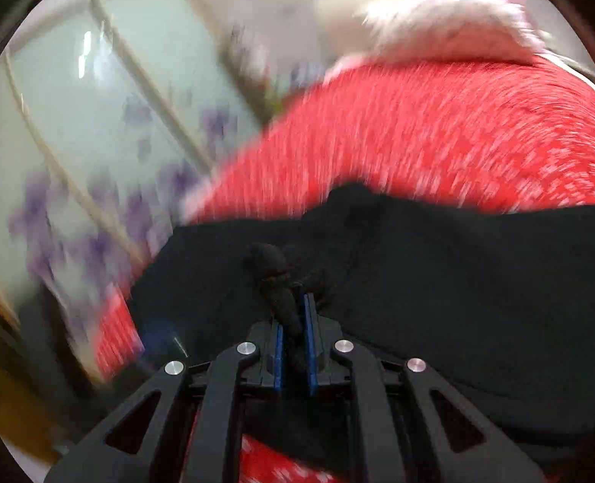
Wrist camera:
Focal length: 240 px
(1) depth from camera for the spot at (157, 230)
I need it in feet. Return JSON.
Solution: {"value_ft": 4.3}
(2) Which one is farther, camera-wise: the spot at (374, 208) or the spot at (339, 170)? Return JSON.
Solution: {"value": "spot at (339, 170)"}
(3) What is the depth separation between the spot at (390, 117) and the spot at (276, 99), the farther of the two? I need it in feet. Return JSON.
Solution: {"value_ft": 3.9}
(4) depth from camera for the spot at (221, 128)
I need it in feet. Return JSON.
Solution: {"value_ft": 5.3}
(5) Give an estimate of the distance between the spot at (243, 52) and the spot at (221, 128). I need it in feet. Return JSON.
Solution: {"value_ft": 2.2}
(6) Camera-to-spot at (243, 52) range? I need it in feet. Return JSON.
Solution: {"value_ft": 4.5}
